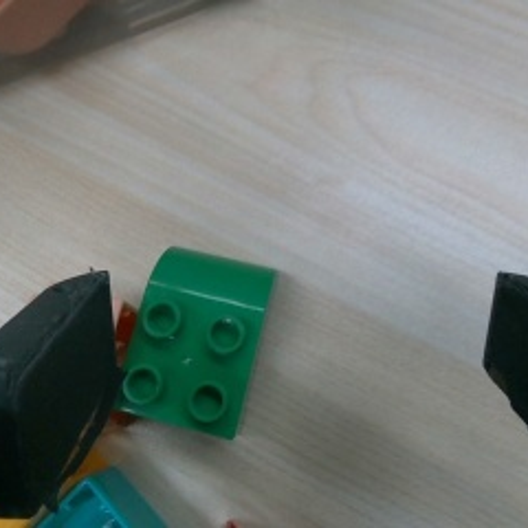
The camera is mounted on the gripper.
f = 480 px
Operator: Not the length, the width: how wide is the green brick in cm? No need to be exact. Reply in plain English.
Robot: To fit around the green brick, the fingers should spread 3 centimeters.
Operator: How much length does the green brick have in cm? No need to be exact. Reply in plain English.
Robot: The length of the green brick is about 4 centimeters.
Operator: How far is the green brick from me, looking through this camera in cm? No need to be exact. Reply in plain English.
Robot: The green brick lies at roughly 12 centimeters from the camera.
